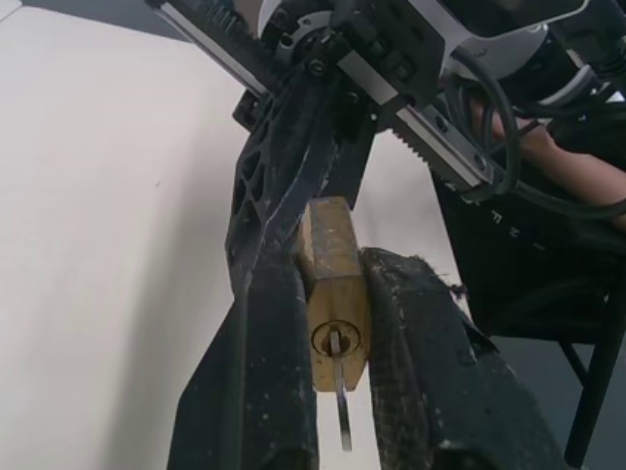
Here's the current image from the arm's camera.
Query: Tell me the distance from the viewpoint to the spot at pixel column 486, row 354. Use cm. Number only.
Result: 7.0
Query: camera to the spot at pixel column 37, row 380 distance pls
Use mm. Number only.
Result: 235
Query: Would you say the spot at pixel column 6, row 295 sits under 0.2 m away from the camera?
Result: no
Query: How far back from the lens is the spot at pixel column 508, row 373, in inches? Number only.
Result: 2.7
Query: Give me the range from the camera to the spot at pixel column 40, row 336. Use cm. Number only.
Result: 25.1
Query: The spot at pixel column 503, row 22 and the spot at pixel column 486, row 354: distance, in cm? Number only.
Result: 10.6
